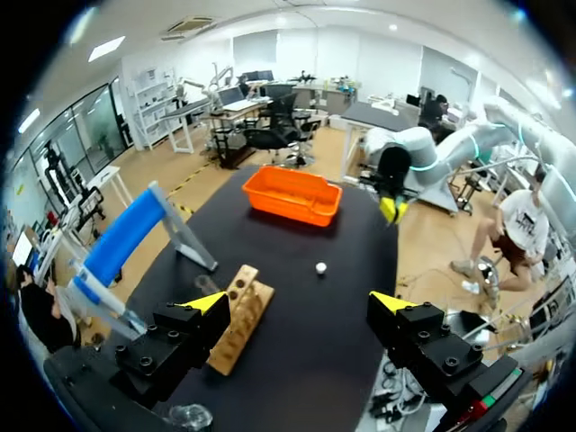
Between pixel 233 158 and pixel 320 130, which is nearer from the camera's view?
pixel 233 158

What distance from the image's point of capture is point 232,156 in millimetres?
2355

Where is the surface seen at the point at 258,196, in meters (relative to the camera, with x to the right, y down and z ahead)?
(-0.121, -0.089, 0.579)

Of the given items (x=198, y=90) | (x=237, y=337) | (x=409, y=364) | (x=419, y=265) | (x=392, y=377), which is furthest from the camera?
(x=198, y=90)

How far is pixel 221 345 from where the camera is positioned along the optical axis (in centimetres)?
30.7

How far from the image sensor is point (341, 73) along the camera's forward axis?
3.47m

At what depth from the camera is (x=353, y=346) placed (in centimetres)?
35.4

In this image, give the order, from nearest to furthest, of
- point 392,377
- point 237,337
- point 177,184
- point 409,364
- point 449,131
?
point 409,364, point 237,337, point 392,377, point 177,184, point 449,131

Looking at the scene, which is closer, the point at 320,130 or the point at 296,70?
the point at 320,130

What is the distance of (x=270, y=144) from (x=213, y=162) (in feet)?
3.90

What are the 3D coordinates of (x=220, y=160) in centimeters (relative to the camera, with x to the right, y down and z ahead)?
(-101.3, -84.4, 224.8)

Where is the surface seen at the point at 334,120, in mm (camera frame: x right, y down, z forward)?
(693, -2003, 3202)

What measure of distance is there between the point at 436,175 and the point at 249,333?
623 mm

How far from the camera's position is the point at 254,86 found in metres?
3.89

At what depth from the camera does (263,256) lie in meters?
0.52

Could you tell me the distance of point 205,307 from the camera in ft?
0.27

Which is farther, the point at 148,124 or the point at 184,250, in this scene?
the point at 148,124

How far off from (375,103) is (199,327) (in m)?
2.84

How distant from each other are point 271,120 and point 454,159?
1662 millimetres

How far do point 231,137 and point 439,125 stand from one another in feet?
13.13

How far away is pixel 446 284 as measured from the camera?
1.20 m

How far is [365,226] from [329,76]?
4797 mm

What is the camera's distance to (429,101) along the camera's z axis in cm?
289.1
